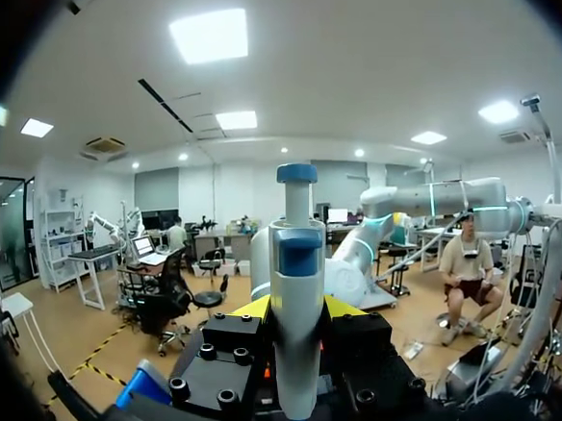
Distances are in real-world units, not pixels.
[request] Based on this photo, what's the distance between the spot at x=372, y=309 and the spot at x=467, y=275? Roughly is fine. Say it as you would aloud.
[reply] one hundred twenty-two centimetres
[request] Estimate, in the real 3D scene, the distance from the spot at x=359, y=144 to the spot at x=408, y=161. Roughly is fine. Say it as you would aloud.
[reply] two hundred thirty-eight centimetres
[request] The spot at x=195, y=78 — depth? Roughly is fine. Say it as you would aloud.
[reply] one hundred sixty-nine centimetres
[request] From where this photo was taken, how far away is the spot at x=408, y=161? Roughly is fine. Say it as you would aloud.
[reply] five hundred fourteen centimetres
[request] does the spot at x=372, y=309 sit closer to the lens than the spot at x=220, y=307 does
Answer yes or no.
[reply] yes
